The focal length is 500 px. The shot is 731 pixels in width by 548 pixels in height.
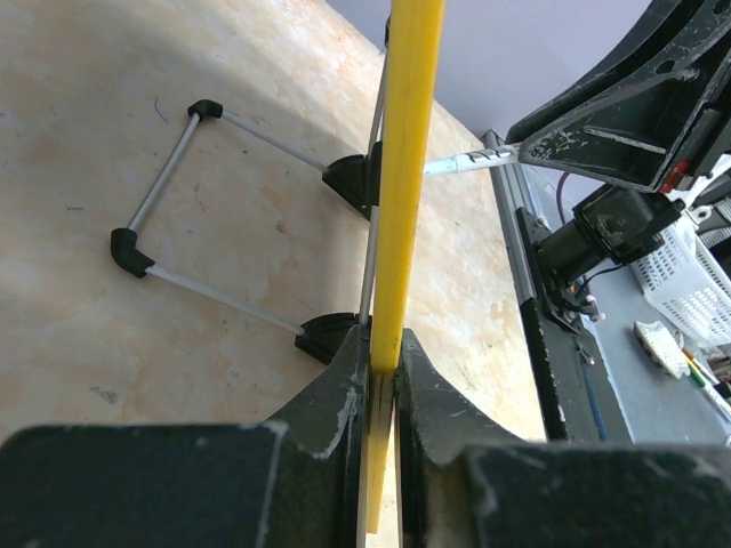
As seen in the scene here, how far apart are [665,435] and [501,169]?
15.54 inches

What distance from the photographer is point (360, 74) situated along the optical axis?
1.839 feet

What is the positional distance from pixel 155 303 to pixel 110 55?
0.174 metres

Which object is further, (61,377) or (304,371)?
(304,371)

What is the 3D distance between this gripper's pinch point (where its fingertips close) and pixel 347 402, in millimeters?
53

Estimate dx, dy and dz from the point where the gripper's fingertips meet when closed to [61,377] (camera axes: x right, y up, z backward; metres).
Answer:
(-0.118, -0.019, -0.036)

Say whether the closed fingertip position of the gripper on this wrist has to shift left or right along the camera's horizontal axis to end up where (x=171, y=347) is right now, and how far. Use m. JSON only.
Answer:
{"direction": "left", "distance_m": 0.091}

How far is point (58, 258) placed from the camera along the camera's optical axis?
8.26 inches

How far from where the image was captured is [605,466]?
0.032 m

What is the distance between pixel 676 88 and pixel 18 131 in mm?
324

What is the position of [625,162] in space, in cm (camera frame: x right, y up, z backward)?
(14.7, 6.3, -27.3)

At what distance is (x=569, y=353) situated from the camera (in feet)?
1.633

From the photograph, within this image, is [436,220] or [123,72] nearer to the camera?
[123,72]

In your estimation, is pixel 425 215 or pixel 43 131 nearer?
pixel 43 131

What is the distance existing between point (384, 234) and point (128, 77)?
0.929ft

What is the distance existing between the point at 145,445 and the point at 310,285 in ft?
0.890

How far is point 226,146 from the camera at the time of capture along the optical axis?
1.072 ft

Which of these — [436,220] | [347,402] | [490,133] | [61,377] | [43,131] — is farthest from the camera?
[490,133]

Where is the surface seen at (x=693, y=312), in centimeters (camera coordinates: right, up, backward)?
(59.6, -7.0, -86.8)

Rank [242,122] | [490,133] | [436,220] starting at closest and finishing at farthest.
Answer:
[242,122]
[436,220]
[490,133]

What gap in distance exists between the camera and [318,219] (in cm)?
34.9

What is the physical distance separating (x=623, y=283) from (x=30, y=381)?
0.840 m

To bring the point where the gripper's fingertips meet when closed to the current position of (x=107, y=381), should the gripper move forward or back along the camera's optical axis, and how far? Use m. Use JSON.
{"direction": "forward", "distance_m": 0.046}

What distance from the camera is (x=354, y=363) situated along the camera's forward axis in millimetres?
122

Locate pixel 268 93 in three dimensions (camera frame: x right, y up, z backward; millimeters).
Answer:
(-78, 147, -403)

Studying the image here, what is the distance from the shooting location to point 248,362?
24.4cm

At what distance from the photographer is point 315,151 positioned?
40.0 cm
